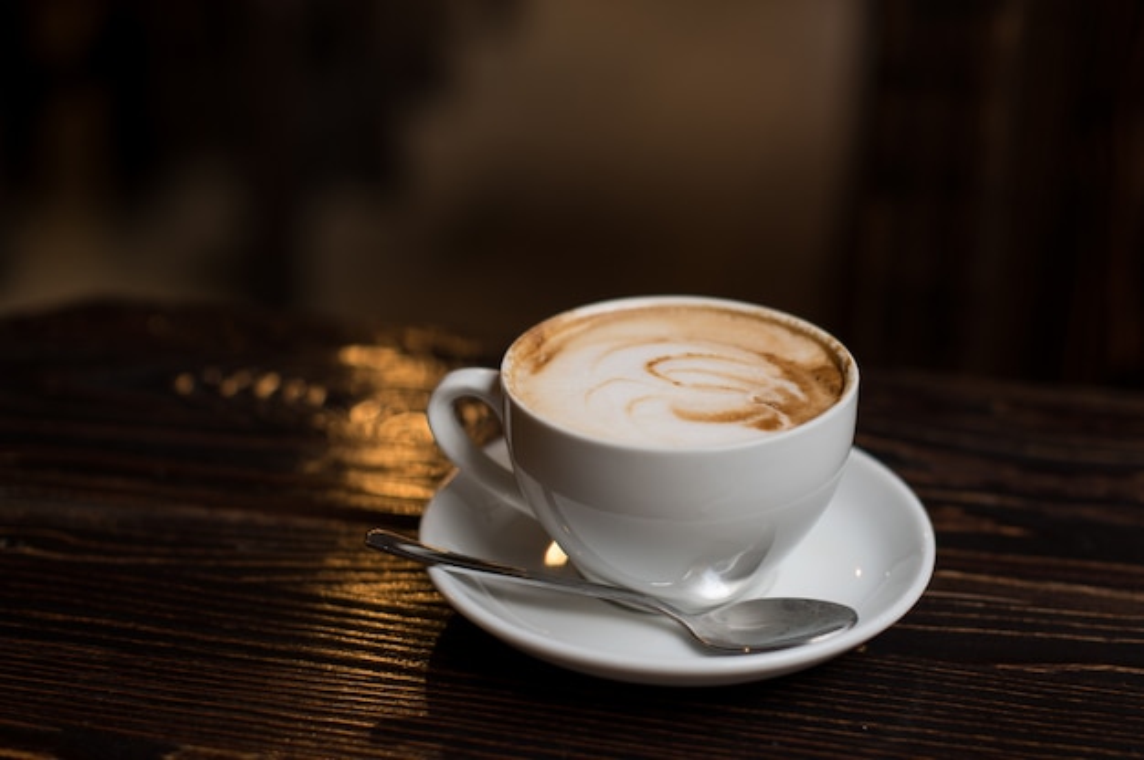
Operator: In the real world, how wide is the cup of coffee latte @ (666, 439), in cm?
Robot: 8.4 centimetres
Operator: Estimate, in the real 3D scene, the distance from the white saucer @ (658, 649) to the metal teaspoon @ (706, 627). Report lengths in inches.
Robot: 0.6 inches
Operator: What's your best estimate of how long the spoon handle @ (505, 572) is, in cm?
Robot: 9.1 centimetres
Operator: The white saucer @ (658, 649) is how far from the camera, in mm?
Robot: 507 millimetres
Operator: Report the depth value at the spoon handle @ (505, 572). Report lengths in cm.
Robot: 51.9 centimetres
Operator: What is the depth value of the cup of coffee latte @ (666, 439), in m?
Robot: 0.505 metres
